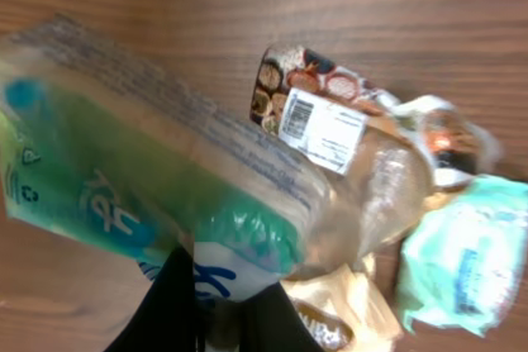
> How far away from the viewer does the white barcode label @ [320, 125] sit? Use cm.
Estimated at 25.3 cm.
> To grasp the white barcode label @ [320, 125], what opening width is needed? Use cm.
I'd say 4.8 cm.
